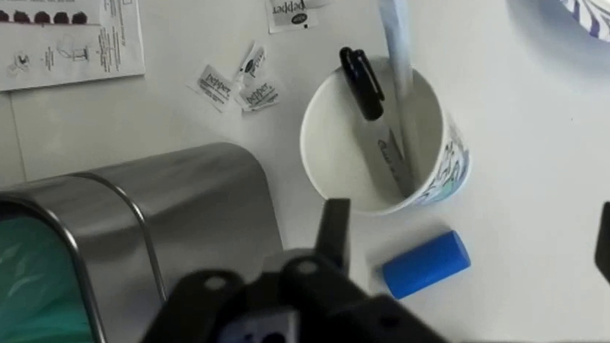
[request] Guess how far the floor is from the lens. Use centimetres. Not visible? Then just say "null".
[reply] null
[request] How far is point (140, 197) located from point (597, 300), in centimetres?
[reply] 32 cm.
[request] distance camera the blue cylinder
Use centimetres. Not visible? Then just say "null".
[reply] 39 cm.
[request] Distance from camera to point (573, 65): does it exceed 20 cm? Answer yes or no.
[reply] Yes.
